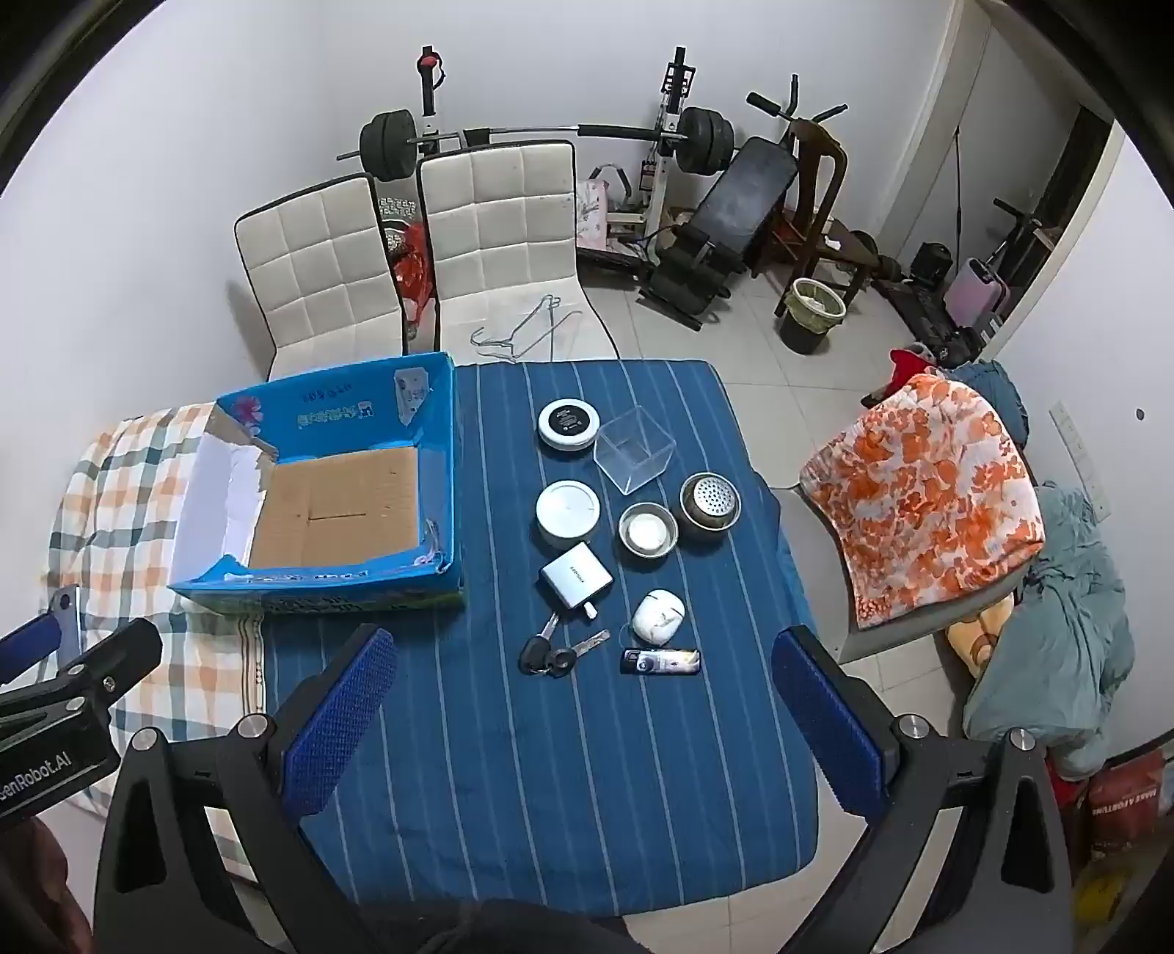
Vertical direction in the photo, the white earbud case @ <659, 617> to the black-topped round jar: up.
In image terms, the vertical direction the black-topped round jar must move to reach the white charger is down.
For the black-topped round jar versus the small dark tube in the camera frame, the vertical direction is up.
